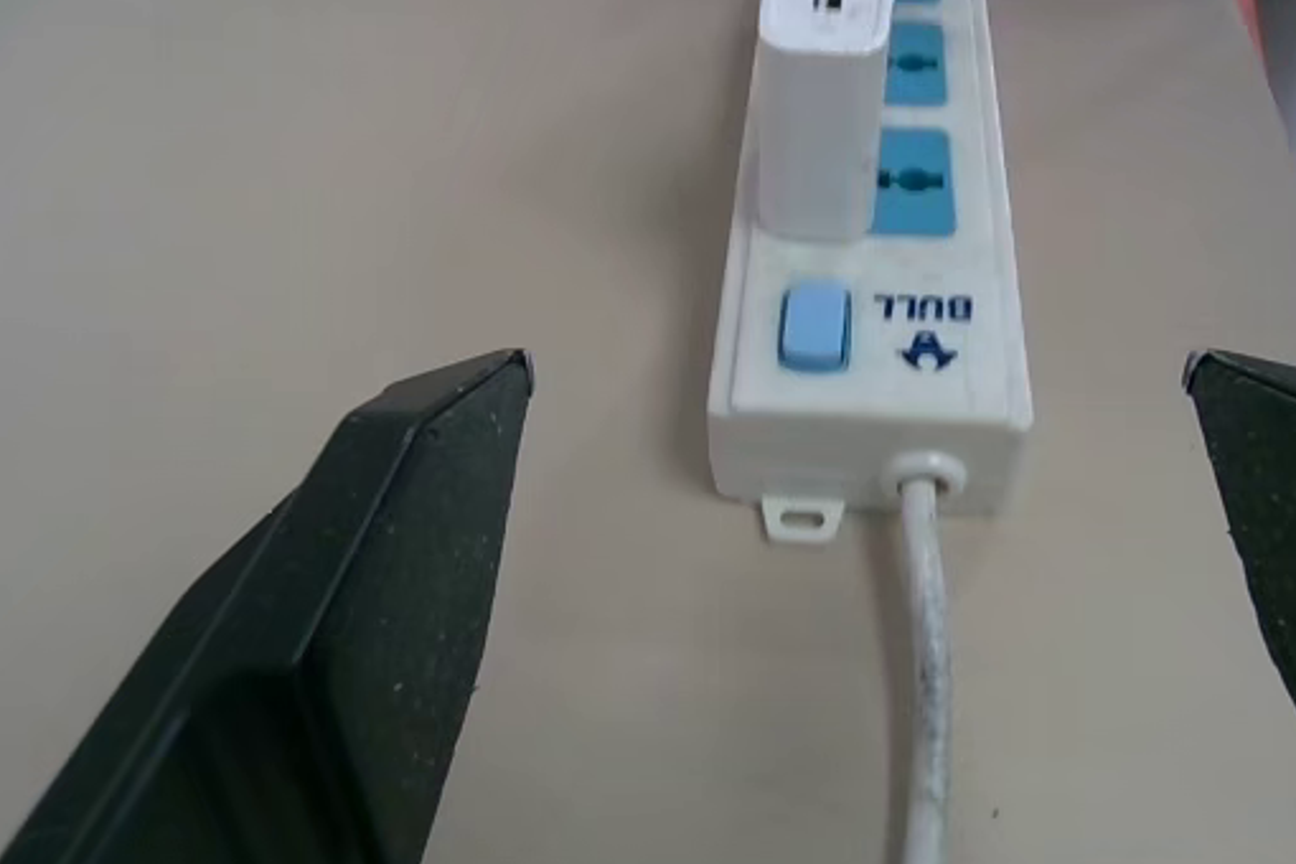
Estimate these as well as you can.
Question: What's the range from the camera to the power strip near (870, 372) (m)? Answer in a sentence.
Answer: The estimated depth of the power strip near (870, 372) from the camera is 0.176 m.

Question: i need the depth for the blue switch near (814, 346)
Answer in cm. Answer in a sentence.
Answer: In this image, the depth of the blue switch near (814, 346) is roughly 17.5 cm.

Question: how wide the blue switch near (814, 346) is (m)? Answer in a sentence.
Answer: Edge to edge, the blue switch near (814, 346) spans 0.012 m.

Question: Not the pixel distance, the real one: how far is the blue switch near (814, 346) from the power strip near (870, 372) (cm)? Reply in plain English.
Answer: Straight-line distance, the blue switch near (814, 346) to the power strip near (870, 372): 1.1 cm.

